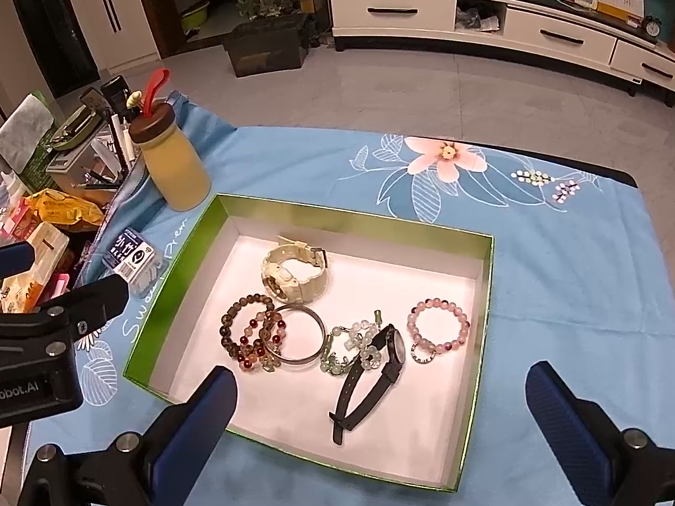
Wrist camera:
**Question:** If the cream watch seen at [280, 283] had been mistakenly moved to exactly where the black watch seen at [387, 337] is, which way would it need to go back in the image, left or right? Format: JSON
**Answer:** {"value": "left"}

**Question:** Quick one: tapping the cream watch seen at [280, 283] to move it farther from the black watch seen at [387, 337]. right or left side, as seen in the image? Format: JSON
**Answer:** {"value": "right"}

